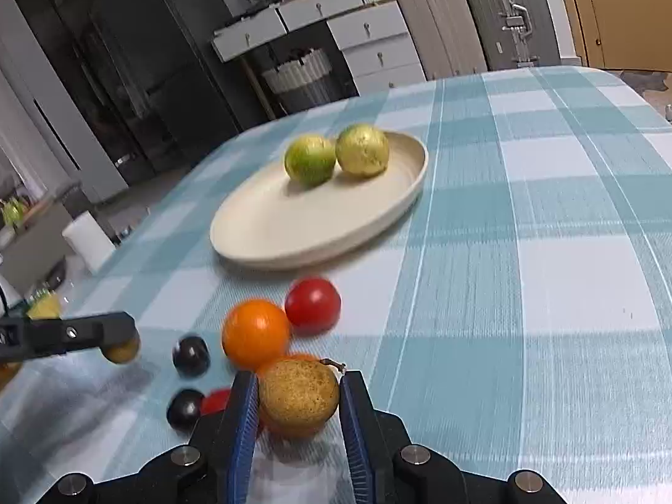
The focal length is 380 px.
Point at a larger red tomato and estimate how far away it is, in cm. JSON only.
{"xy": [311, 306], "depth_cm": 20.5}
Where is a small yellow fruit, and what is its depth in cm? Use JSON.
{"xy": [298, 392], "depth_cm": 11.5}
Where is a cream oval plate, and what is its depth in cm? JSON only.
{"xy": [271, 223], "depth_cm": 34.0}
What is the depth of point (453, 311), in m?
0.188
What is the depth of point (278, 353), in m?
0.199
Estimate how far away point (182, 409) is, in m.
0.190
